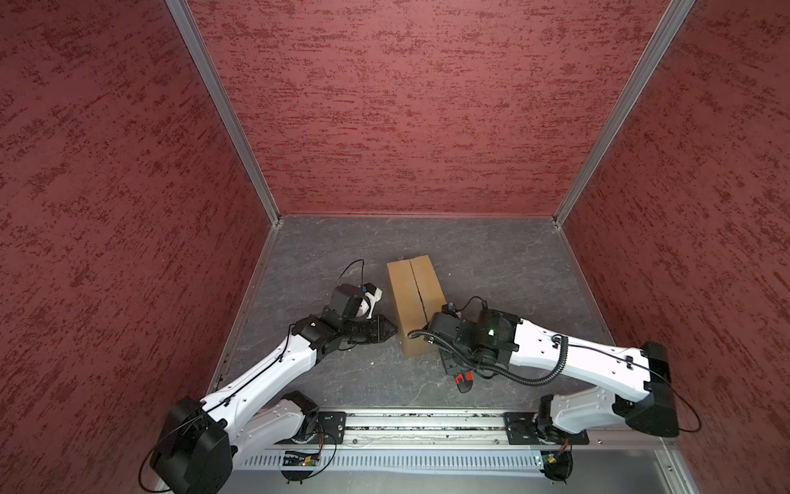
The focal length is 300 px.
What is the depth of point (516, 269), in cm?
107.8
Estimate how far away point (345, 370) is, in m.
0.848
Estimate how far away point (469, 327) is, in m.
0.544
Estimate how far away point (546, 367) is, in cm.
46.8
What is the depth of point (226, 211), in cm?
94.3
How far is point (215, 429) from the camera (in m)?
0.401
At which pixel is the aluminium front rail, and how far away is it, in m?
(369, 429), 0.766 m
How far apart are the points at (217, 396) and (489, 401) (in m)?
0.653
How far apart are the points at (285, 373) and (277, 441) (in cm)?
19.8
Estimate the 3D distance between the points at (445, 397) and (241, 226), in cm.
85.3
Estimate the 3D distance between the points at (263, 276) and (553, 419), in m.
0.956
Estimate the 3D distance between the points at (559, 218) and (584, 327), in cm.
48.7
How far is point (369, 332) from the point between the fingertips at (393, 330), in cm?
10.9
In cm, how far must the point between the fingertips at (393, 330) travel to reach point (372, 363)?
14.6
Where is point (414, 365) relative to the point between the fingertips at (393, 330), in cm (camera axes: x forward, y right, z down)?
6.3, 5.8, 11.9
